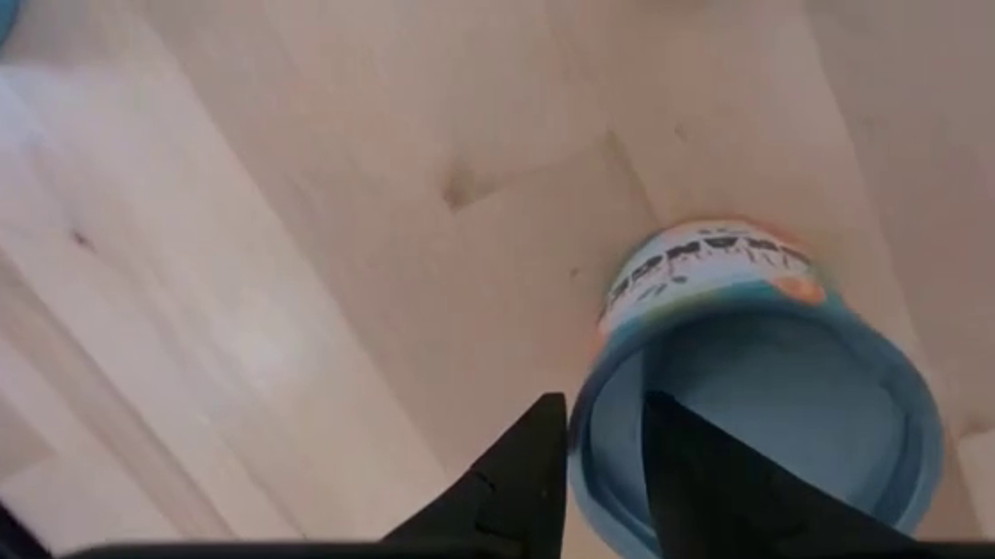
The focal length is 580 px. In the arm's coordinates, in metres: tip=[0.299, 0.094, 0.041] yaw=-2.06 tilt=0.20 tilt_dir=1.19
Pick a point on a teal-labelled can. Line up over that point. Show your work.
Teal-labelled can: pixel (732, 332)
Spot straight below the gripper: (619, 403)
Error right in the image ≈ 0.020 m
Error up in the image ≈ 0.013 m
Image right, in the arm's axes = (cos(yaw), sin(yaw)) = (cos(-2.06), sin(-2.06)) = (-0.470, -0.883)
Image up, in the arm's axes = (-sin(yaw), cos(yaw)) = (0.883, -0.470)
Move = error right * image right + error up * image up = 0.020 * (-0.470, -0.883) + 0.013 * (0.883, -0.470) = (0.002, -0.024) m
Target = tip + move = (0.299, 0.094) + (0.002, -0.024) = (0.301, 0.070) m
Distance to move = sqrt(0.002^2 + (-0.024)^2) = 0.024 m
Lined up before the move (within 0.02 m)? 0.024 >= 0.02, so no
